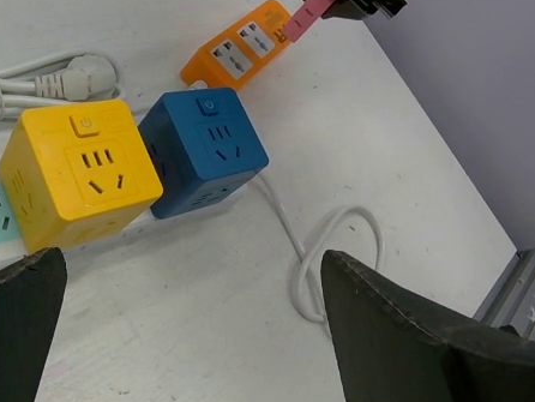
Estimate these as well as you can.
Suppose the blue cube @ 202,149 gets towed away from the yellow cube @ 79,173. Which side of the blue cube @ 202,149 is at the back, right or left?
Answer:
left
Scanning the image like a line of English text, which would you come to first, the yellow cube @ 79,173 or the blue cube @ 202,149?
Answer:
the yellow cube
